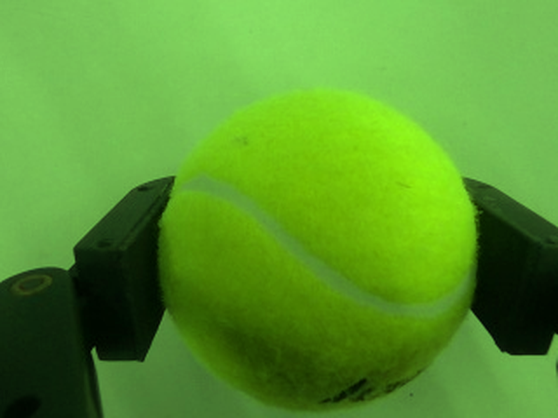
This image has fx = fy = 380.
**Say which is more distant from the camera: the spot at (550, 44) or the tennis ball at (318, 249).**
spot at (550, 44)

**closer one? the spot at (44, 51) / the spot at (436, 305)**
spot at (436, 305)

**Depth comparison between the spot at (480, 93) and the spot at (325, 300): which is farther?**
spot at (480, 93)

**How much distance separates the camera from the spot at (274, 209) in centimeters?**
6.7

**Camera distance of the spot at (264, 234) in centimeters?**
6.6

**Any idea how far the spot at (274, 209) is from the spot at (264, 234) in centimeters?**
0.5

